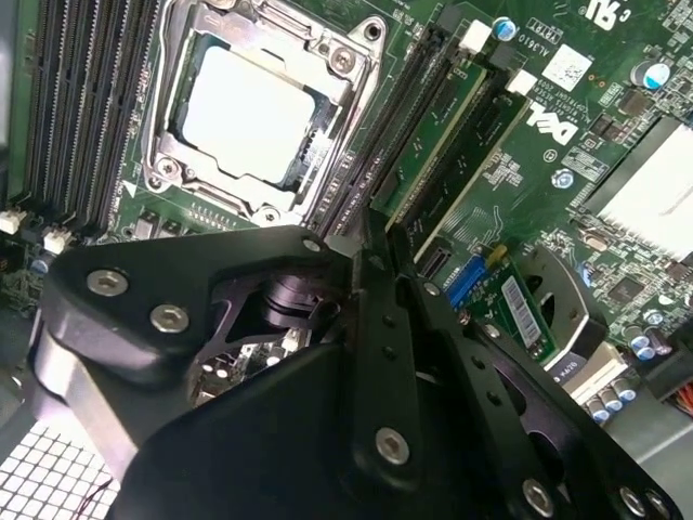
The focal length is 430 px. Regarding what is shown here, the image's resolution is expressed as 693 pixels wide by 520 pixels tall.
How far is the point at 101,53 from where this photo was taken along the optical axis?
6.21 inches

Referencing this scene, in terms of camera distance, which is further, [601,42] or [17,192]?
[17,192]

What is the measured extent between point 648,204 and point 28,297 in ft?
0.972

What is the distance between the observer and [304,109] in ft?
0.522

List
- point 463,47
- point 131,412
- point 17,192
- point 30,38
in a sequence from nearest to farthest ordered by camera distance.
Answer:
point 131,412 < point 463,47 < point 30,38 < point 17,192

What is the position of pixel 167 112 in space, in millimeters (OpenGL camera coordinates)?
(-68, 56, -163)

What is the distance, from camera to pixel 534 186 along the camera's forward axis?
174 millimetres

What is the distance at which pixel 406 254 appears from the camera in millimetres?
141

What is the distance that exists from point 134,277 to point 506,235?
15.5 cm

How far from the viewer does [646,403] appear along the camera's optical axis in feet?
0.714

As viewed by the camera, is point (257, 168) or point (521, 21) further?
point (257, 168)

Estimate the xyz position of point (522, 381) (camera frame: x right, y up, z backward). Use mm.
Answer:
(43, -30, -104)

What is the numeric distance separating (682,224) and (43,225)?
26.5cm

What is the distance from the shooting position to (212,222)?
7.66 inches

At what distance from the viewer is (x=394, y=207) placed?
169 millimetres

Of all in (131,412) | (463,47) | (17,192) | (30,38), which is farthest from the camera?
(17,192)

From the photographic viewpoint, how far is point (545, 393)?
101mm

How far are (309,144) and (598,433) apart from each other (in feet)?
0.430

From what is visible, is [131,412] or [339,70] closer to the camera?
[131,412]

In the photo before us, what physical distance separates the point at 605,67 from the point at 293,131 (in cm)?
11.4

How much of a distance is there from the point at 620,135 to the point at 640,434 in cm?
15.6

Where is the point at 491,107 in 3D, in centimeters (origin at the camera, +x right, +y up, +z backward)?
(5.1, 5.2, -14.9)

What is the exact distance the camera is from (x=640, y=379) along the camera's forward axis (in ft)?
0.698
